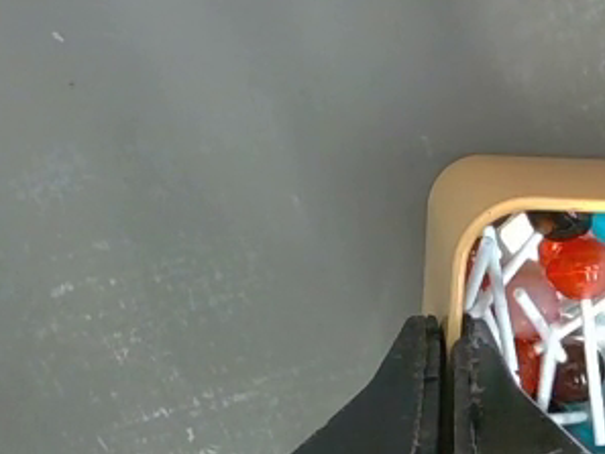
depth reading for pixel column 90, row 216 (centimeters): 17.7
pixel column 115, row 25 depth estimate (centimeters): 16.7
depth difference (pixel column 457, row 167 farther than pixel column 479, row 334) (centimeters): 3.4
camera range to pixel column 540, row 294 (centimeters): 16.1
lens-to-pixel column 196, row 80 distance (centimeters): 16.9
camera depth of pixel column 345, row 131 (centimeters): 16.9
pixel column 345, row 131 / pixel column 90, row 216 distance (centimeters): 5.6
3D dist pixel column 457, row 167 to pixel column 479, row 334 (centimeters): 4.6
